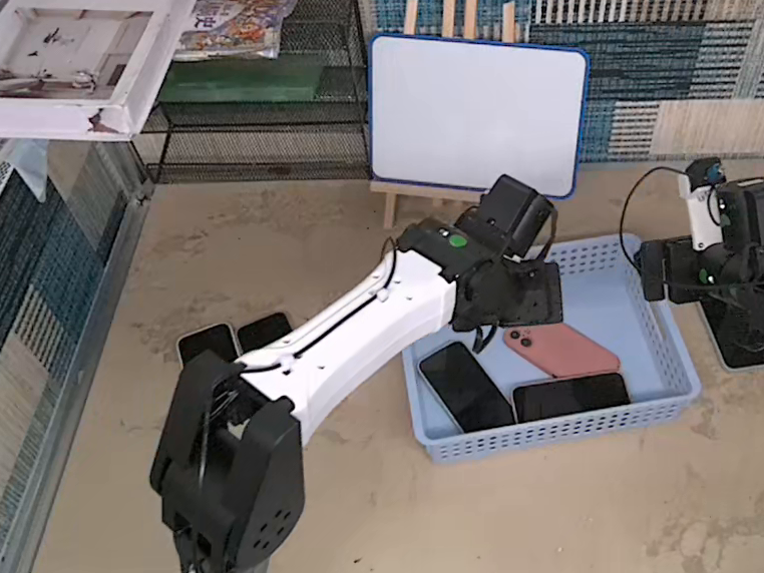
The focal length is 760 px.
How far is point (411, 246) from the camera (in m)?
0.625
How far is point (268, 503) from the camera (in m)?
0.488
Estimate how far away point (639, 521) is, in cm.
87.9
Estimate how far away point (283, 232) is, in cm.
115.1
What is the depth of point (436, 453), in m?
0.887
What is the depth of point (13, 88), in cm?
71.7
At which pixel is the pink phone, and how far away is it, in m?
(560, 351), 1.003 m
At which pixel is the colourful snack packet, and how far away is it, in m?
(235, 20), 0.864 m
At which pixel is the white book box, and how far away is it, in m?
(84, 43), 0.767 m
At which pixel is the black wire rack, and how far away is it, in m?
(296, 113), 1.171 m
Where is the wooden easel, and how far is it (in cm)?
(393, 191), 110.5 cm
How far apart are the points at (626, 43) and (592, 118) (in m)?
0.140
